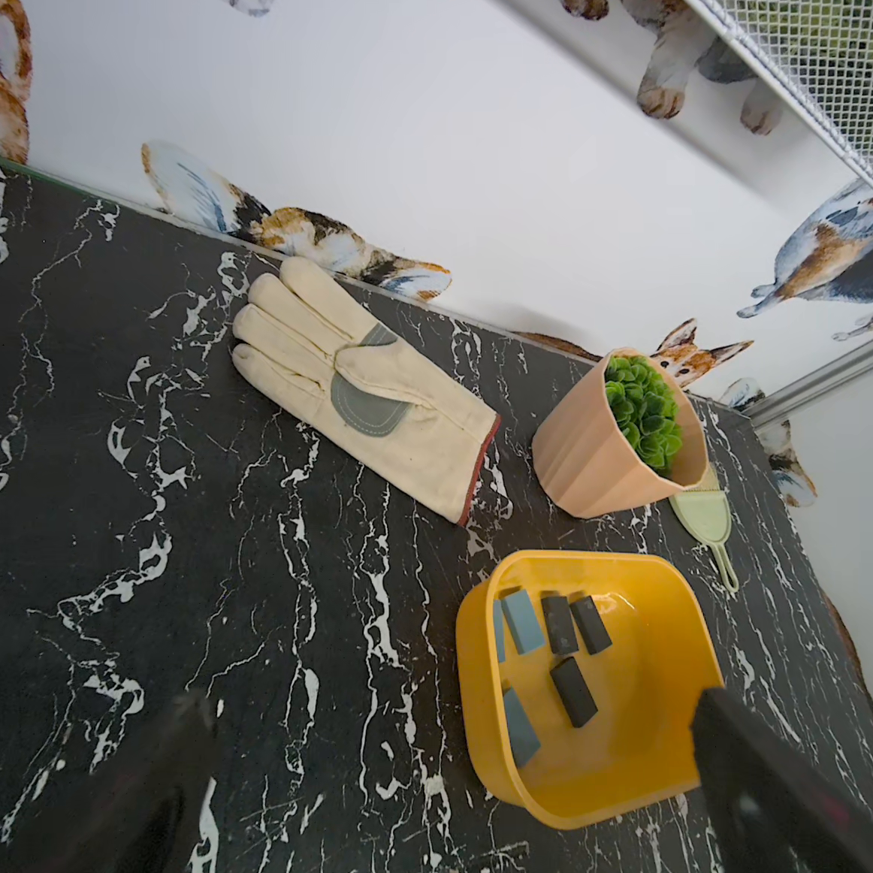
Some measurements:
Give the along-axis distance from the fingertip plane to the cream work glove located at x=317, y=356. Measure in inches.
To be level with the cream work glove located at x=317, y=356, the gripper must still advance 13.5 inches.
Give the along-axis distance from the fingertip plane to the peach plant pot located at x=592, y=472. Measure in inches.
To be level with the peach plant pot located at x=592, y=472, the gripper must still advance 12.6 inches.
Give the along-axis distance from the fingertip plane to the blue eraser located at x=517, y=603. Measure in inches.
To be level with the blue eraser located at x=517, y=603, the gripper must still advance 10.0 inches.
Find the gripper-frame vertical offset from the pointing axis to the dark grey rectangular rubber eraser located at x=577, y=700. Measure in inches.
In the gripper's own frame, the vertical correction needed to align with the dark grey rectangular rubber eraser located at x=577, y=700 is 11.1 inches down.
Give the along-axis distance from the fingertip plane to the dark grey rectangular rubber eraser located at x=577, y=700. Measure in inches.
To be level with the dark grey rectangular rubber eraser located at x=577, y=700, the gripper must still advance 8.4 inches.
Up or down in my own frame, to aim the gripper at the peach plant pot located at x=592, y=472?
To aim directly at the peach plant pot located at x=592, y=472, the end effector must shift, in its own frame, down.
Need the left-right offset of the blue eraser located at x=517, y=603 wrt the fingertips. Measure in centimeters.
The lateral move that lines the hand up with the blue eraser located at x=517, y=603 is 4.8 centimeters to the right.
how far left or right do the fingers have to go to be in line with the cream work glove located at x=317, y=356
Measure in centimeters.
Measured sideways from the fingers, the position of the cream work glove located at x=317, y=356 is 11.9 centimeters to the left.
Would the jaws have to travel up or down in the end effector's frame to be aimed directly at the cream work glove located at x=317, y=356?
To aim directly at the cream work glove located at x=317, y=356, the end effector must shift, in its own frame, down.
